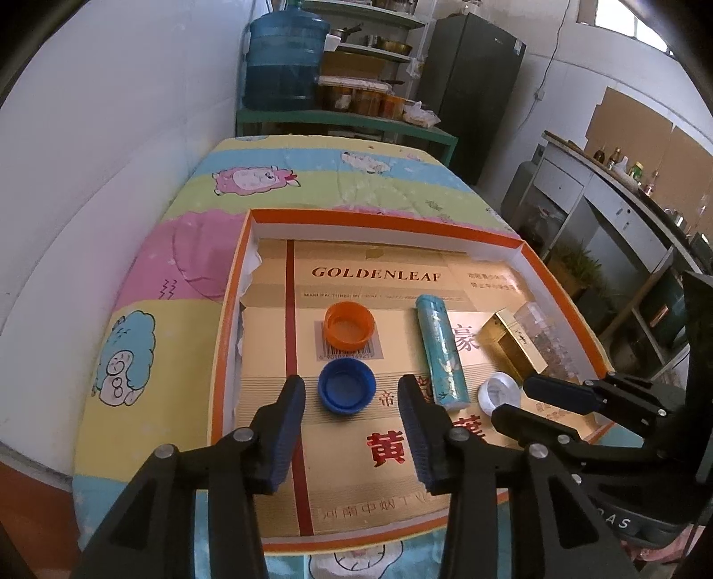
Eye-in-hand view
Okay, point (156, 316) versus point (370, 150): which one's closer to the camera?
point (156, 316)
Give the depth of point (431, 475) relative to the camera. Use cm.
6.4 cm
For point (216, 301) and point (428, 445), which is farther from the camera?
point (216, 301)
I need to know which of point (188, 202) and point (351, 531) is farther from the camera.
point (188, 202)
